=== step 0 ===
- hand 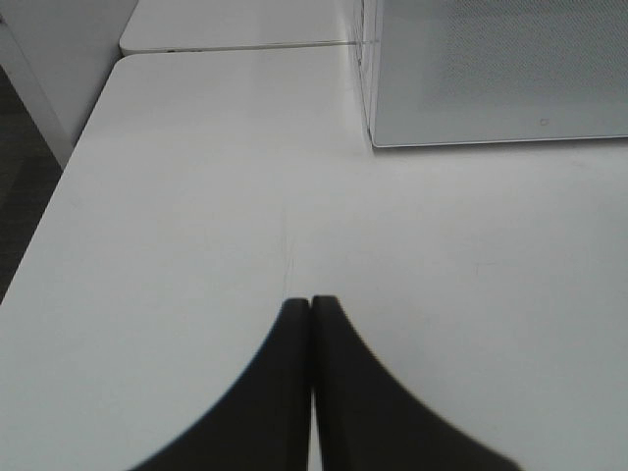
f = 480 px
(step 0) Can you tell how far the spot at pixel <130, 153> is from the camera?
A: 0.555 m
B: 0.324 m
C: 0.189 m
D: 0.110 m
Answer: A: 0.555 m
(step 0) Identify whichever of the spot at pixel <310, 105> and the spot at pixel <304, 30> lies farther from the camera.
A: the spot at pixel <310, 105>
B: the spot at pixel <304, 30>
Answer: B: the spot at pixel <304, 30>
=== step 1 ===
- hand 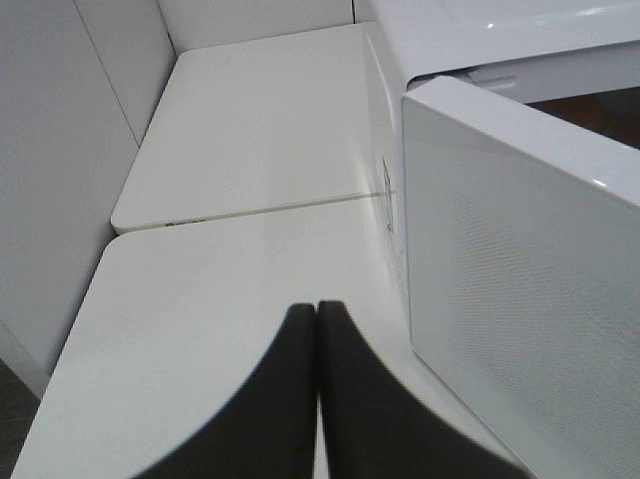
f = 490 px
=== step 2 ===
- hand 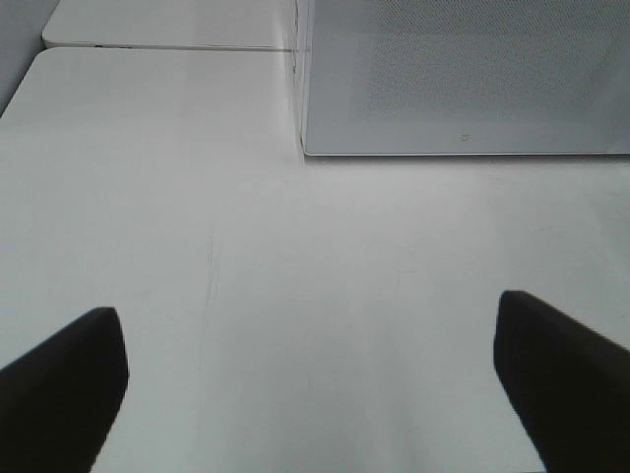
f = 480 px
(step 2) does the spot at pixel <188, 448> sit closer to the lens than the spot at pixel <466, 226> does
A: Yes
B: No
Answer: A: Yes
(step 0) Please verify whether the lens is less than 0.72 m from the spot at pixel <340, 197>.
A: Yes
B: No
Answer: A: Yes
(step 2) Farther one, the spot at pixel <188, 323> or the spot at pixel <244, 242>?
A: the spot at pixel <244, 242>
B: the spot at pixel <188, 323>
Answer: A: the spot at pixel <244, 242>
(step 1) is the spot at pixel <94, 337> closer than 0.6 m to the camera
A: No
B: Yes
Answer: B: Yes
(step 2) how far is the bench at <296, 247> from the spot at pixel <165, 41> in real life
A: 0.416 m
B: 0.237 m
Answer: A: 0.416 m
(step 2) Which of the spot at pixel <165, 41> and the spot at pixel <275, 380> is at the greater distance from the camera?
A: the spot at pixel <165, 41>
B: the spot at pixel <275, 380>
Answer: A: the spot at pixel <165, 41>
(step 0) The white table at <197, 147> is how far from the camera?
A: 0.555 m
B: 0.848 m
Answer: A: 0.555 m
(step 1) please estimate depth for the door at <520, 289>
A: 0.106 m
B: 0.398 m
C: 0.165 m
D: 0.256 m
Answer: D: 0.256 m
